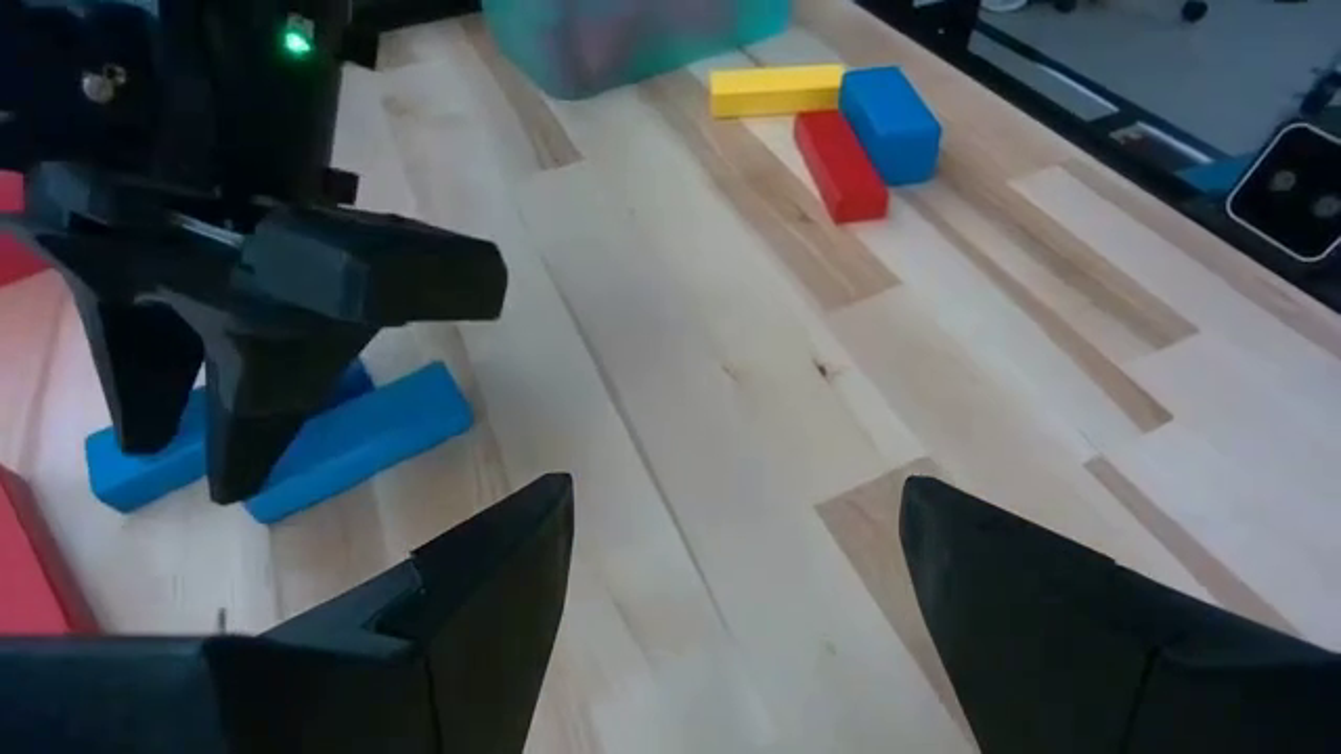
Which side of the long blue oblong block seen at (411, 415), right or left in the image, would need padding to protect it from a sideways knock against the yellow oblong block seen at (751, 91)? Return JSON. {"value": "right"}
If a laser pointer held at the long blue oblong block seen at (411, 415) put its dot on the red oblong block seen at (853, 191), in which direction across the image was it shining, right or left? Return JSON. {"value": "right"}
If this picture were rotated 90 degrees counterclockwise, which of the long blue oblong block seen at (411, 415) or the red oblong block seen at (853, 191) would be further left? Return JSON. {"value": "the red oblong block"}
Ranked by vertical place in the image, with rank 1 nearest the top edge, which of the yellow oblong block seen at (751, 91) or the long blue oblong block seen at (411, 415) has the higher-numbered rank? Return JSON. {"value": "the long blue oblong block"}
